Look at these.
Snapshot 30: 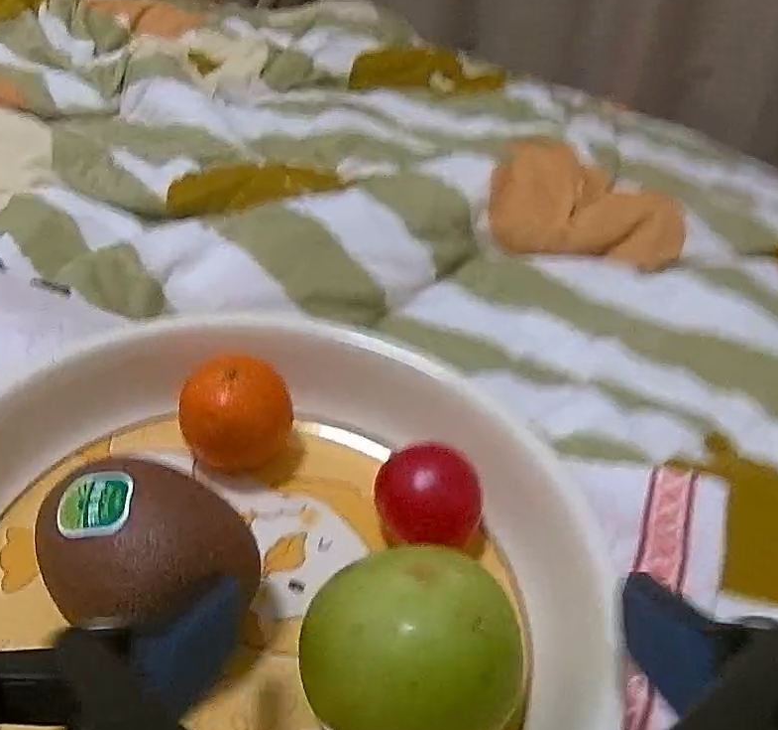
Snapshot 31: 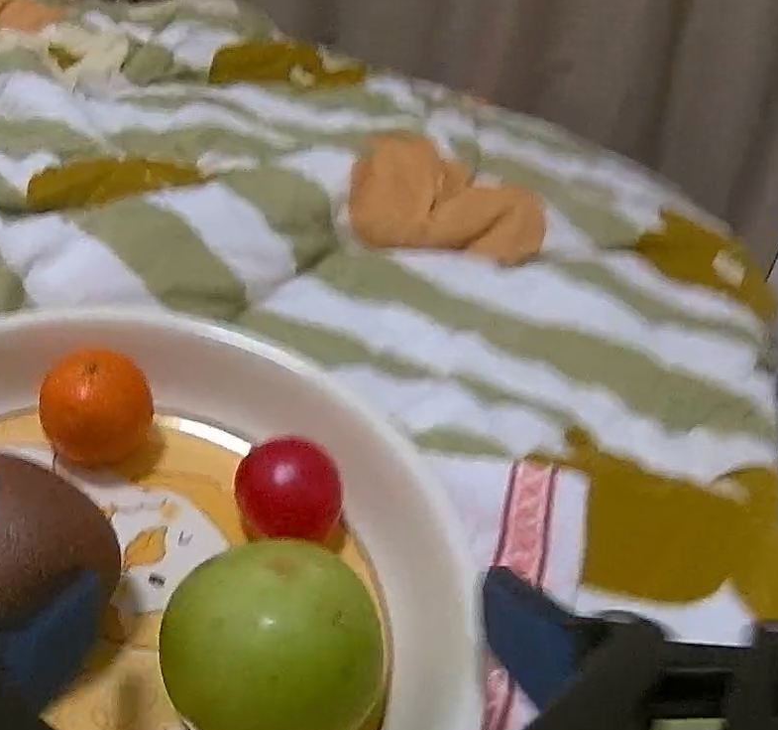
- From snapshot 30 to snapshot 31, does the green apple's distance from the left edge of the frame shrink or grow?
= shrink
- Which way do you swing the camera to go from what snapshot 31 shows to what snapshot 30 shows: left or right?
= left
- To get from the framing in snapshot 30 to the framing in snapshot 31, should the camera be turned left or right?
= right
